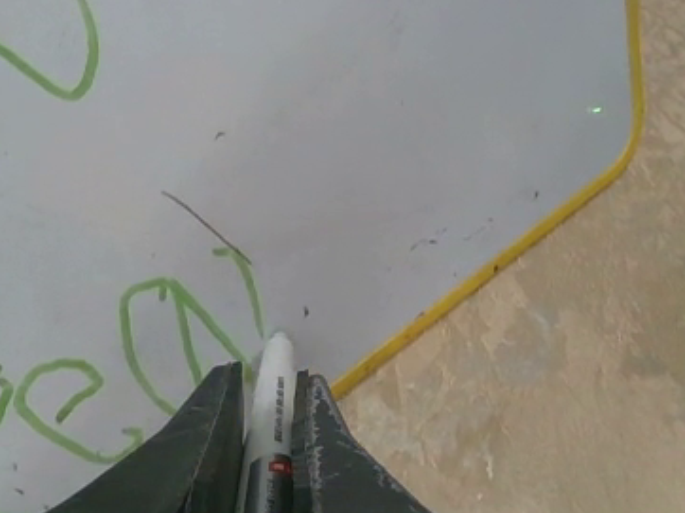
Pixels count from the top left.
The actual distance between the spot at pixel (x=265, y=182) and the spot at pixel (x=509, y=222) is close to 101 millimetres.
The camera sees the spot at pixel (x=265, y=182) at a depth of 188 millimetres.
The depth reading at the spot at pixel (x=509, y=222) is 254 millimetres.
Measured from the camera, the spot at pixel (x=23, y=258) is 154 millimetres away.
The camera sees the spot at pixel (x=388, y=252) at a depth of 221 millimetres.
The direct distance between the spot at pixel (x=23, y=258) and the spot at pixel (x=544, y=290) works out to 175 millimetres.
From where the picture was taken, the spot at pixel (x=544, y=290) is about 261 millimetres away.
